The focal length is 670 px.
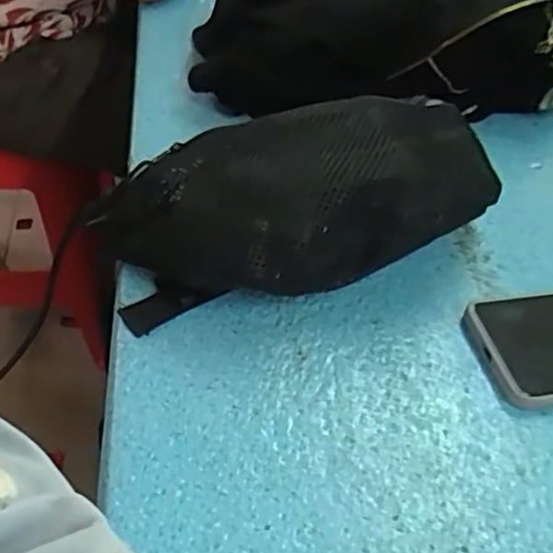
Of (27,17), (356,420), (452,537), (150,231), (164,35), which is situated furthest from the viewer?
(27,17)

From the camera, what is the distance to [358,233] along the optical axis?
39.0 cm

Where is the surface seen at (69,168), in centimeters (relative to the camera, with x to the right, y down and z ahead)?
(-27.4, -14.3, 86.8)

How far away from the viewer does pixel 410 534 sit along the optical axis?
1.080 ft

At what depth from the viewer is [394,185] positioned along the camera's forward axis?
0.389 meters

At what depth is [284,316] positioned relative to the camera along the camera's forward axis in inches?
16.58

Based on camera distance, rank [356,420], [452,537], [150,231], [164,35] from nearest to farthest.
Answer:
[452,537] < [356,420] < [150,231] < [164,35]

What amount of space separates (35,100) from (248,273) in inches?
20.57

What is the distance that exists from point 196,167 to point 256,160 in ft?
0.122

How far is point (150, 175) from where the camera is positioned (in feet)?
1.376

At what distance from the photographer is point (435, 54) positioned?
21.76 inches

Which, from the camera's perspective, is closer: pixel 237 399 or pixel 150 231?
pixel 237 399

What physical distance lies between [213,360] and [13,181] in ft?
2.126

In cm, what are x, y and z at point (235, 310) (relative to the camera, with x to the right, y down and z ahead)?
(-2.6, 2.1, 42.0)

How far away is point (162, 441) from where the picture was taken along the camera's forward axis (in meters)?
0.350

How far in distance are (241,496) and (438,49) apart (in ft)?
1.280

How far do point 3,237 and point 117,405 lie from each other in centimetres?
121.1

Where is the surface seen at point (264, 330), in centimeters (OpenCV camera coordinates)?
(-0.8, 3.3, 41.1)

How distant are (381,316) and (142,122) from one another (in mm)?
269

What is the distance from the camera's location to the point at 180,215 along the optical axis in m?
0.400

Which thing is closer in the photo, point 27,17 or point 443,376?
point 443,376

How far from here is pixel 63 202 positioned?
2.996ft

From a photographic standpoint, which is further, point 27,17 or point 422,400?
point 27,17
